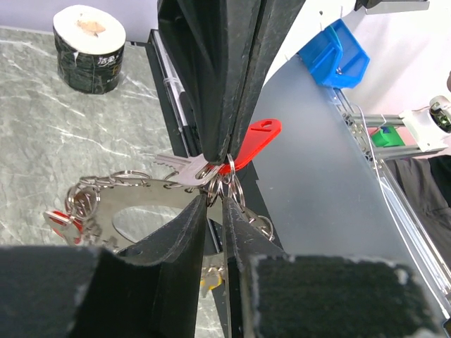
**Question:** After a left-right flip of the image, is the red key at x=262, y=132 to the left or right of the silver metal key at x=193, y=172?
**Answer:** Left.

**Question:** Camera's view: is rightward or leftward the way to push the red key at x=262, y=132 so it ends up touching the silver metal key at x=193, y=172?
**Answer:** Leftward.

